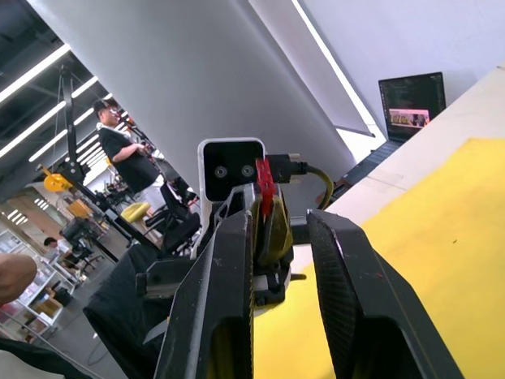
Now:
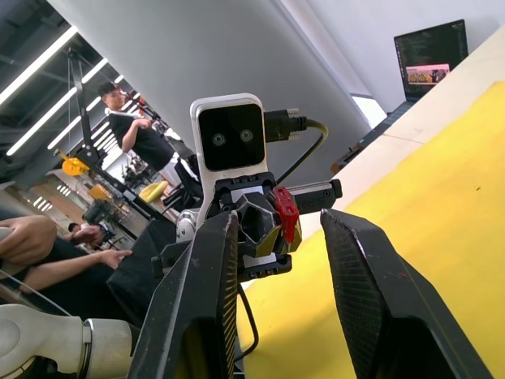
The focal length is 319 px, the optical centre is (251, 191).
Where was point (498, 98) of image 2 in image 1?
[472, 154]
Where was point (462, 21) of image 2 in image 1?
[440, 73]
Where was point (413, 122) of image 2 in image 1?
[396, 167]
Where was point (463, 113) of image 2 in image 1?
[441, 164]
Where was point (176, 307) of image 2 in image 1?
on the gripper
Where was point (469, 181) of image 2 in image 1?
[446, 233]
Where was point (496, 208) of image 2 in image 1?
[470, 263]
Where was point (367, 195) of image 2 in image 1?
hidden
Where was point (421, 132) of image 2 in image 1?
[403, 179]
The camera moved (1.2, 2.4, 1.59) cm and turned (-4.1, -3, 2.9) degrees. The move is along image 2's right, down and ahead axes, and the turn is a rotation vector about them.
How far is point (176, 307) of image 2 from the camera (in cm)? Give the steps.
In image 1: it moves with the camera, so can't triangulate
Estimated depth ~ 6.0 cm
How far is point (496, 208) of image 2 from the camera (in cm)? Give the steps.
In image 1: (470, 263)
Lens distortion: small
With the camera's turn undone = (470, 263) rotated by (4.1, 3, -2.9) degrees = (495, 230)
Shift in y = 230 - 208 = 22 px
Pixels from centre = 230 - 191 = 39 px
Depth = (focal length * move down - pixels from centre * move ahead) / shift = (319 * 2.4 - 39 * 1.59) / 22 = (765.6 - 62.01) / 22 = 703.59 / 22 = 32.0 cm
